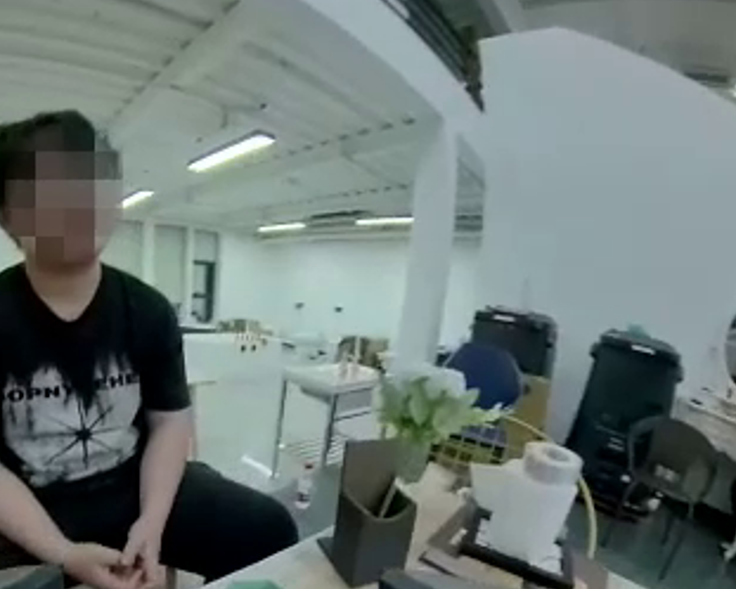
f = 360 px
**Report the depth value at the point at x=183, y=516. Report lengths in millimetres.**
Depth: 489mm.

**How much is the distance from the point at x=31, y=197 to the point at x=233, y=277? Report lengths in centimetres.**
approx 460.5cm

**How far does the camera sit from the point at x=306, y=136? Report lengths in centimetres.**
343.7cm.

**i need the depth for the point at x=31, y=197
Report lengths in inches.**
Roughly 13.7in.

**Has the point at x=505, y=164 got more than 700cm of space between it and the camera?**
nope

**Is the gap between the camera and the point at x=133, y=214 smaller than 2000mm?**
nope

